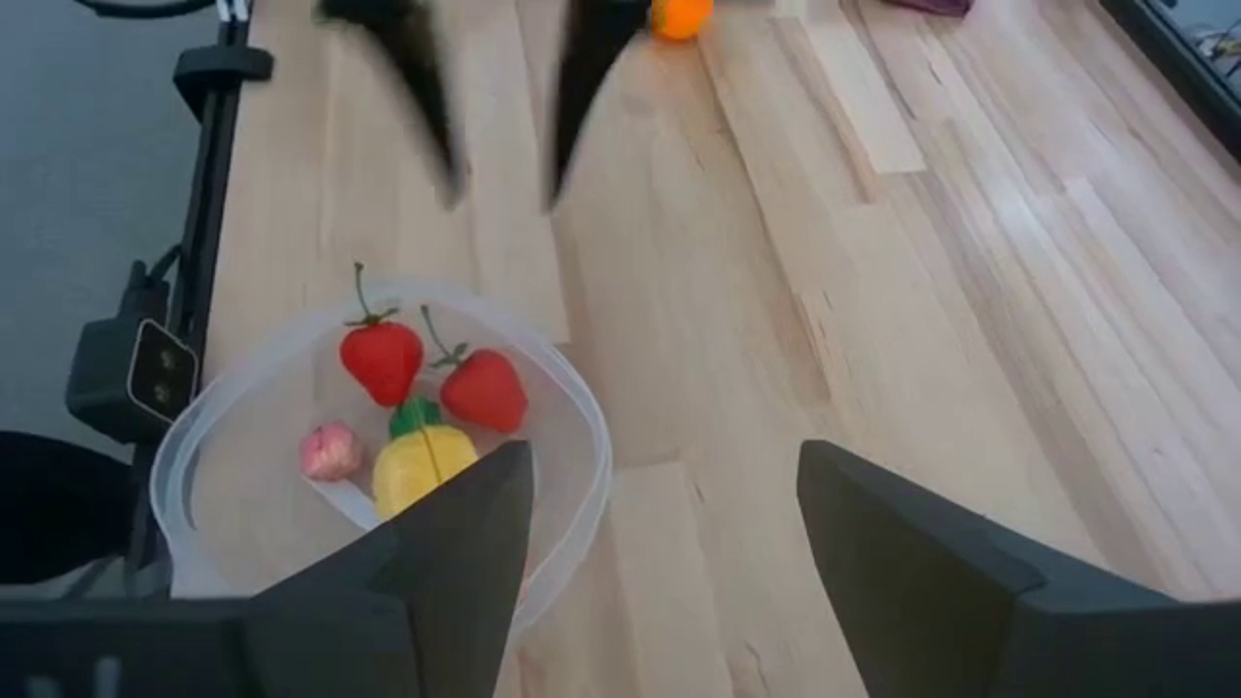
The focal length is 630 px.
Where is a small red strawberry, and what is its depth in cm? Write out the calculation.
Pixel: (381, 346)
Edges: (342, 361), (392, 322)
Size in pixels = √((392 - 342)² + (361 - 322)²) = 63 px
Physical size ≈ 3.0 cm
Depth = focal length × physical size / size in pixels = 630 × 3.0 / 63 = 30.0 cm
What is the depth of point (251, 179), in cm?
39.7
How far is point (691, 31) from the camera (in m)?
0.487
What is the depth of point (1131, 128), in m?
0.491
